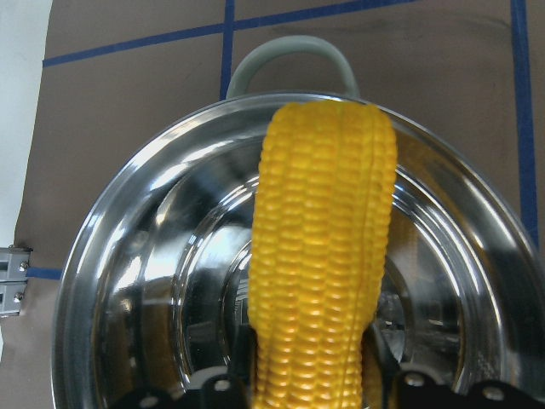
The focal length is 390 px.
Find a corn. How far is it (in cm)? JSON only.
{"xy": [329, 152], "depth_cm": 14.2}
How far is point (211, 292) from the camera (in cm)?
27.7
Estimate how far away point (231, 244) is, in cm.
27.6
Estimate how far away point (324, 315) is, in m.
0.154
